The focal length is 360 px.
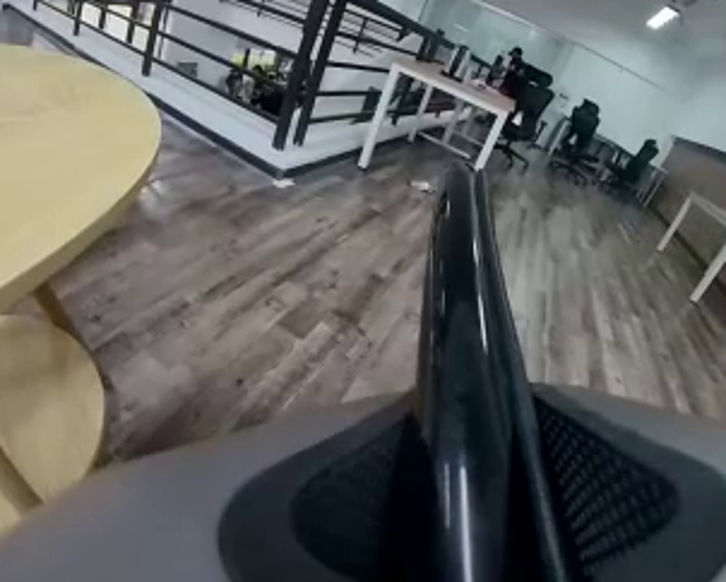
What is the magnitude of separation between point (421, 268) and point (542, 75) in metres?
3.04

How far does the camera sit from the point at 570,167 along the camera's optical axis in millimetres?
4522

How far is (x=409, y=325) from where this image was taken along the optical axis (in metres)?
1.31

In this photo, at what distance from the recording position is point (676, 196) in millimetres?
3901

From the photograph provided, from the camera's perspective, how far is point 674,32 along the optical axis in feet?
10.90

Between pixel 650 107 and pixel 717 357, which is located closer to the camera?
pixel 717 357

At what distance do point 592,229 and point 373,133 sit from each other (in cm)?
222.0

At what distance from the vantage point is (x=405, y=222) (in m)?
1.90

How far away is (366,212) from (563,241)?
1.55 metres

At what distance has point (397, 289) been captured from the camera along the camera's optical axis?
4.748 feet

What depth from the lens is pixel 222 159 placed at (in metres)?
1.84

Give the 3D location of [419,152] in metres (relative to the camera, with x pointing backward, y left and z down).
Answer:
(-2.936, -0.447, -1.180)

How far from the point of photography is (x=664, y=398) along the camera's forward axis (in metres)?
1.27

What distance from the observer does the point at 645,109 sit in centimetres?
409.6

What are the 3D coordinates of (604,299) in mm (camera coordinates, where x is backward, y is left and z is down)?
(-1851, -1408, 103)

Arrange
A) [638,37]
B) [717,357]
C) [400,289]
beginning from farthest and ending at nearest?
[638,37]
[717,357]
[400,289]

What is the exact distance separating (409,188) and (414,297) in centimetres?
107.4

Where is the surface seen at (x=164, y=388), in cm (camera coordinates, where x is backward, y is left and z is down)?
(-90.9, 49.1, 24.7)

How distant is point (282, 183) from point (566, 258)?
182.5 centimetres

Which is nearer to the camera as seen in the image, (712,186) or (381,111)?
(381,111)

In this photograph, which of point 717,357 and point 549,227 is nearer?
point 717,357

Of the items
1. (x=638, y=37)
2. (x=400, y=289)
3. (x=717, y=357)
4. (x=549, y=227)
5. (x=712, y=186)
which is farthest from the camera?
(x=638, y=37)

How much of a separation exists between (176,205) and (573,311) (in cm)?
189.3
